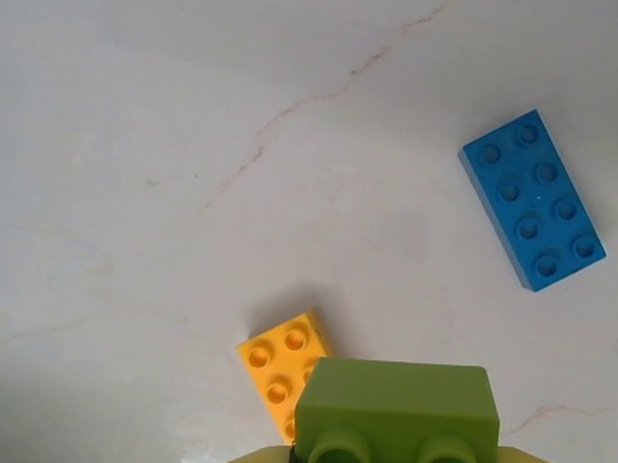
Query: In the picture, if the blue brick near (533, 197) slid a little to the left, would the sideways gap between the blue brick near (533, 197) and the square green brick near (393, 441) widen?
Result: No.
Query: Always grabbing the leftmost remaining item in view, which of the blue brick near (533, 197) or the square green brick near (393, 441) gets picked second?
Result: The blue brick.
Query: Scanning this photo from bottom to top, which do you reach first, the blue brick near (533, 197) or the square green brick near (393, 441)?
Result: The square green brick.
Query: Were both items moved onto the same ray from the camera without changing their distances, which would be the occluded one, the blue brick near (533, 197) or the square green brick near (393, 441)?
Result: The blue brick.
